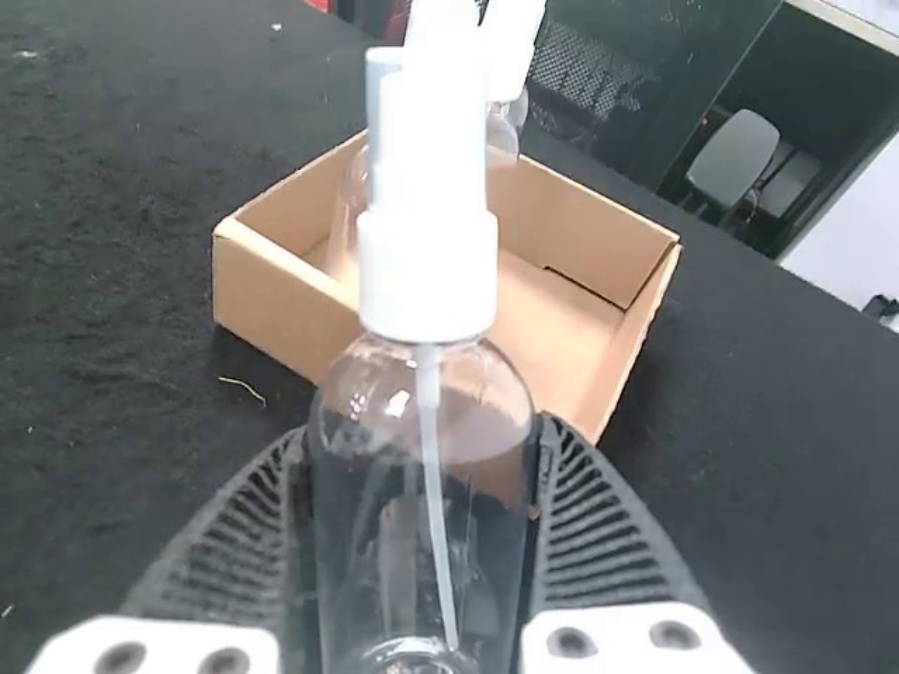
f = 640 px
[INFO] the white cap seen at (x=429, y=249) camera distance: 9.6 centimetres.
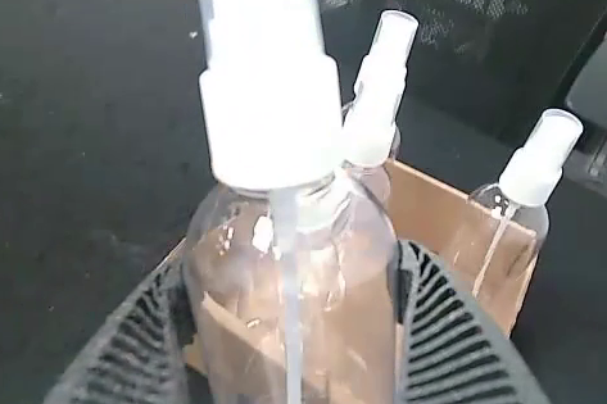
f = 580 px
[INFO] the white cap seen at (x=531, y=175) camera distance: 26.0 centimetres.
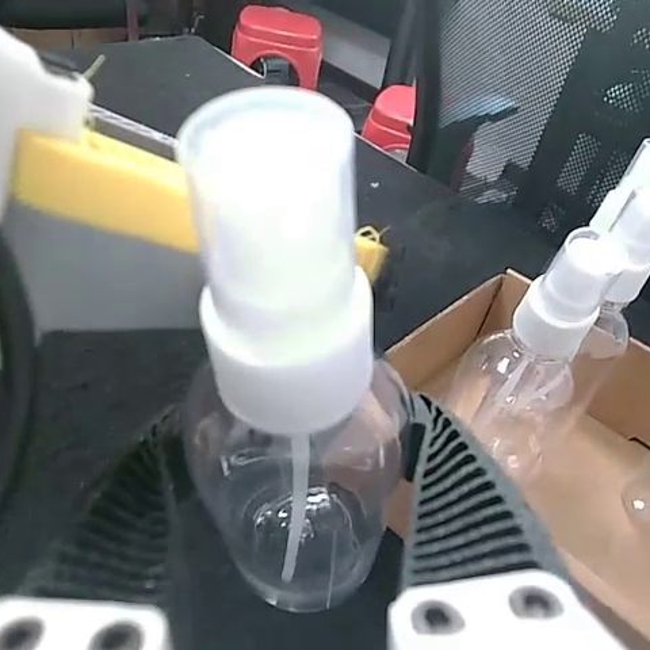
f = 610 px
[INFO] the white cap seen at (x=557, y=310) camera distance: 19.9 centimetres.
